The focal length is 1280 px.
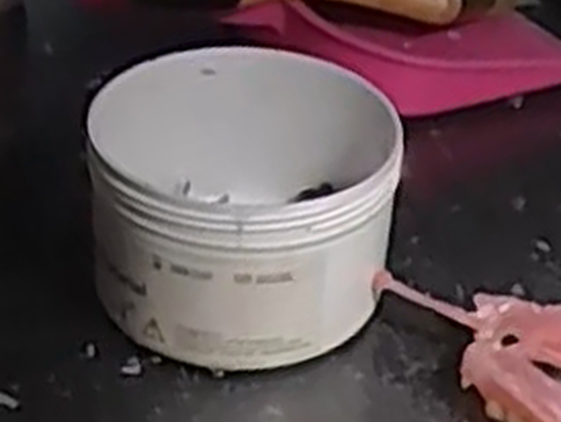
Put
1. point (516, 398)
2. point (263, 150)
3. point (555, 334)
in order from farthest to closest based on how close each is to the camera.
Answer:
point (263, 150) > point (555, 334) > point (516, 398)

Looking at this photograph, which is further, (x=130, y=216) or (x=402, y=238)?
(x=402, y=238)

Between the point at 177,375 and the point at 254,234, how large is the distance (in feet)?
0.186

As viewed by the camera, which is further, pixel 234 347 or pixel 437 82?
pixel 437 82

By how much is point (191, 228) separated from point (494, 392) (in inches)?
3.69

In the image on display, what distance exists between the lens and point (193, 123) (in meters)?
0.415

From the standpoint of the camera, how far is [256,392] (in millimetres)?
381

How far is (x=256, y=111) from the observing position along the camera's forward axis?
0.416m

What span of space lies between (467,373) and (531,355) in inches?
0.87

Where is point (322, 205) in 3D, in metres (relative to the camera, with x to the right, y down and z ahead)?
(0.011, -0.001, 0.351)

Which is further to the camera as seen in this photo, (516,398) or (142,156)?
(142,156)

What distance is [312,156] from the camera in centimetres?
42.7

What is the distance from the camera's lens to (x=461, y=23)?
54.9 centimetres

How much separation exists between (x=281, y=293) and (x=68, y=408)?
0.227 feet

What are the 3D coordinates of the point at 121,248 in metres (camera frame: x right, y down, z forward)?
(-0.045, 0.011, 0.369)

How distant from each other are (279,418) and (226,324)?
0.103ft

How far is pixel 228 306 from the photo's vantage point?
0.363 metres

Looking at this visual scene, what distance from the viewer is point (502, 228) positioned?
449mm

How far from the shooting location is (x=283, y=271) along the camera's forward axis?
35.8 cm

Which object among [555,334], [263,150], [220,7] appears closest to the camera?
[555,334]

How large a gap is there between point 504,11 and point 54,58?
198mm

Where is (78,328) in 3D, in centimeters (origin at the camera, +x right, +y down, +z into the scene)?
(-6.0, 3.5, 39.4)

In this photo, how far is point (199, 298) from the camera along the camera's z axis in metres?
0.364
